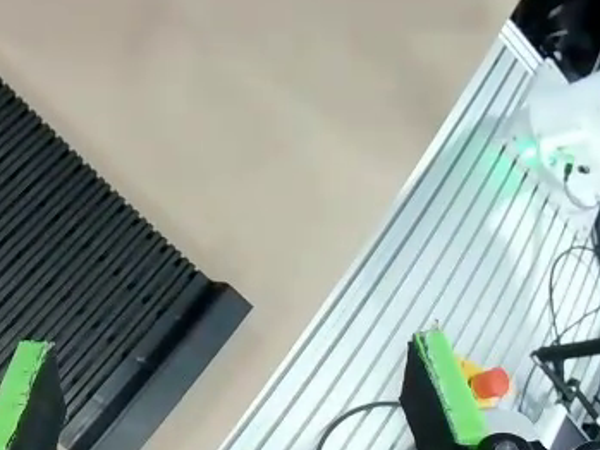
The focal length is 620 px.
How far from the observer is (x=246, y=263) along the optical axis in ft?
1.811

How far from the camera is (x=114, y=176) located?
1.673ft

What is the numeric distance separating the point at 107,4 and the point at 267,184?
22.8cm

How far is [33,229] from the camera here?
0.448 metres

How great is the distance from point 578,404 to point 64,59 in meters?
0.892

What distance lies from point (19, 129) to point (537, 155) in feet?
2.705

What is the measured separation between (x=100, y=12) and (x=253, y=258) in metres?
0.268

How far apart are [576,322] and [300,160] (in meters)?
0.658

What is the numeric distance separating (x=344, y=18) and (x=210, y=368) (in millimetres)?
406

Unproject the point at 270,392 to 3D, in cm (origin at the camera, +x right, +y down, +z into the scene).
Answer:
(-3.1, 19.3, 70.0)

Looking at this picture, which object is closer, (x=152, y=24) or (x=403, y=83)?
(x=152, y=24)

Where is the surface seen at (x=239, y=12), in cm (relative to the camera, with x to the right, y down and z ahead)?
(-5.9, -21.5, 60.6)

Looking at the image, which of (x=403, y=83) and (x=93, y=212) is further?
(x=403, y=83)

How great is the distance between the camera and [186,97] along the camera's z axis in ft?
1.831

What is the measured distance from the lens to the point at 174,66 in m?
0.558

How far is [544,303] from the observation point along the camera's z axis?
0.960 metres

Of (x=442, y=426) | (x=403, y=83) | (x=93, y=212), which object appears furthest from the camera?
(x=403, y=83)

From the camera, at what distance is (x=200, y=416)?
0.502m

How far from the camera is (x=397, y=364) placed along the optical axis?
795mm

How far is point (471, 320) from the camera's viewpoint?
87.0cm

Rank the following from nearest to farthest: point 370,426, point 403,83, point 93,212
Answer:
point 93,212, point 403,83, point 370,426

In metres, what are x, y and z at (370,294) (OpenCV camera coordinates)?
(0.091, 0.089, 0.793)

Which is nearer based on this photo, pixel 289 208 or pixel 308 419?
pixel 289 208
